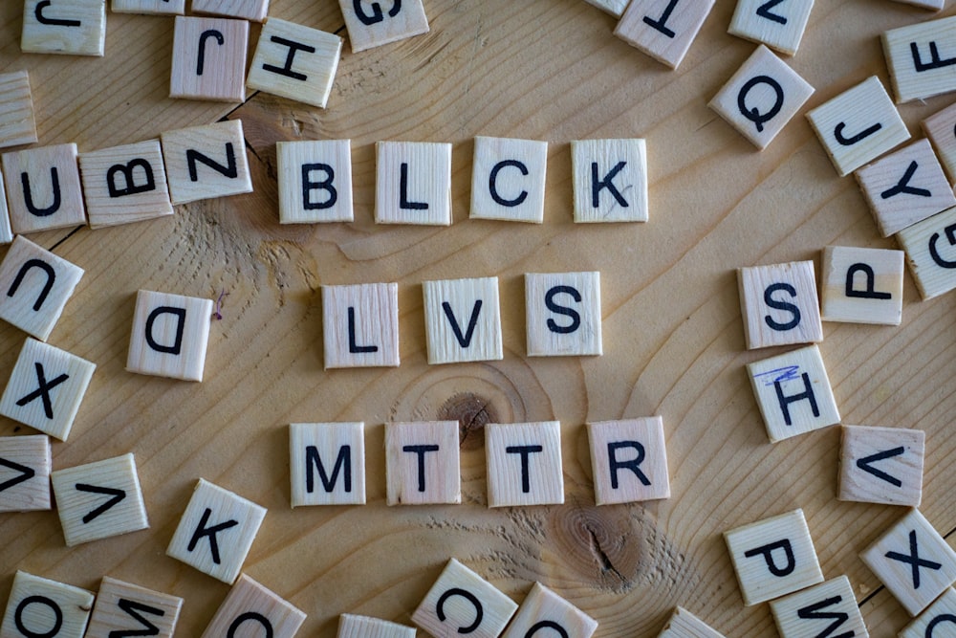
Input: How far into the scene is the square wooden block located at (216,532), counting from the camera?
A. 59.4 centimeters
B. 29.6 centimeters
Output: B.
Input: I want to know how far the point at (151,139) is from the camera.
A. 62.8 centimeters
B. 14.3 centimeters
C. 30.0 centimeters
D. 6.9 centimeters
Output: C.
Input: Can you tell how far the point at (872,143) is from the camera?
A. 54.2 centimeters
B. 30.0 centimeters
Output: B.
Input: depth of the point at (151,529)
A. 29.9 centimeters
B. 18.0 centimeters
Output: A.
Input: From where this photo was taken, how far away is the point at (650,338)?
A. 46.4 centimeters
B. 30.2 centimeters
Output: B.
